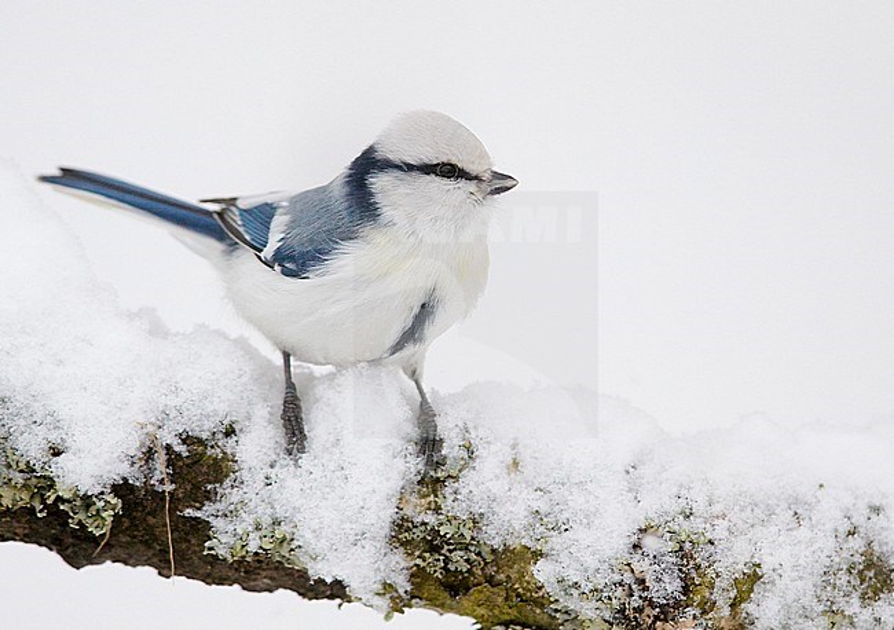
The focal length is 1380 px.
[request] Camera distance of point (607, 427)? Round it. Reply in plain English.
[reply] Maybe 12 in.
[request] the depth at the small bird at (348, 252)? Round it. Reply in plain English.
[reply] That's 13 in.
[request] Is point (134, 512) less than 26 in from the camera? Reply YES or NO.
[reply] YES
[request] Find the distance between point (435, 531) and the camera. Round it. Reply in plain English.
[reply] Somewhere near 12 in.
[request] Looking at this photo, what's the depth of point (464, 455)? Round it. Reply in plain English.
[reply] 12 in or so.
